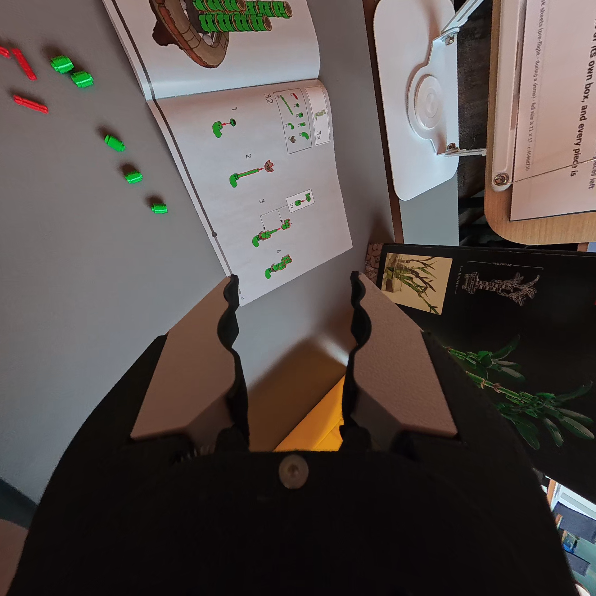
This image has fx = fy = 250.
<question>depth from camera for the spot at column 565, row 254
Answer in cm. Tell me briefly.</question>
<answer>It's about 19.9 cm away.</answer>
<question>From the camera's point of view, is the spot at column 60, row 230 more than 10 cm away? Return a boolean.</question>
<answer>true</answer>
<question>How far would I have to move to get from the spot at column 19, row 339 to the spot at column 565, row 254 in a straight line? Answer in cm. Tell me briefly.</question>
<answer>It comes to 43.2 cm.</answer>
<question>Tell me how far into the scene the spot at column 548, row 404 sits, measured from the camera. Answer in cm. Tell me briefly.</question>
<answer>21.5 cm.</answer>
<question>Could you estimate how far the spot at column 356, row 60 is from the camera? Answer in cm. Tell me briefly.</question>
<answer>About 28.7 cm.</answer>
<question>In this picture, how far from the camera is the spot at column 19, row 339? Answer in cm. Tell me briefly.</question>
<answer>Around 19.1 cm.</answer>
